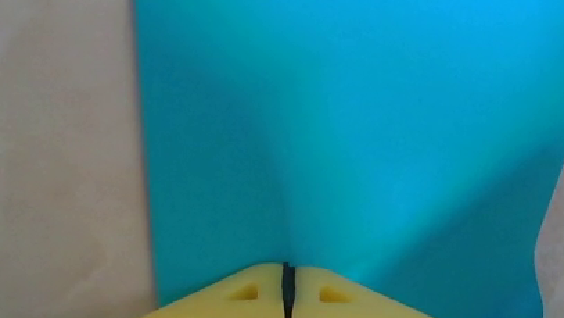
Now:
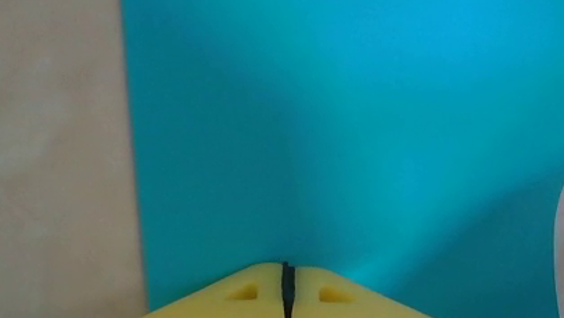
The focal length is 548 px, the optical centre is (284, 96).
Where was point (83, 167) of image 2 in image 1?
[50, 73]
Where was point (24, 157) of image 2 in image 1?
out of view
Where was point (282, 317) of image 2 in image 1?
on the gripper
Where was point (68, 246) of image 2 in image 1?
[34, 164]
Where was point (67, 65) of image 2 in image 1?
out of view
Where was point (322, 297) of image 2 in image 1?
on the gripper
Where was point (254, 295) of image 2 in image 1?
on the gripper
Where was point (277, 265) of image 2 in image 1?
on the gripper
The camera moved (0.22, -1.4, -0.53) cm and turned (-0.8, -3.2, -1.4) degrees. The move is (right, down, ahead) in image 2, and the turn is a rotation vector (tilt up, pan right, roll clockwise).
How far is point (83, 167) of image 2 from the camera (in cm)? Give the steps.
Match in image 1: (50, 73)
Lens distortion: small
Corrected for the turn = (50, 73) rotated by (0.8, 3.2, 1.4) degrees = (86, 61)
Shift in y = 61 - 167 = -106 px
Pixels from centre = 61 - 96 = -35 px
Depth = (focal length * move down - pixels from centre * move ahead) / shift = (548 * (-1.4) - (-35) * (-0.53)) / (-106) = (-767.2 - 18.55) / (-106) = -785.75 / (-106) = 7.4 cm
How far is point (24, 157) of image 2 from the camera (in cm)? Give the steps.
Match in image 1: out of view, so can't triangulate
Depth by eye ≈ 7.0 cm
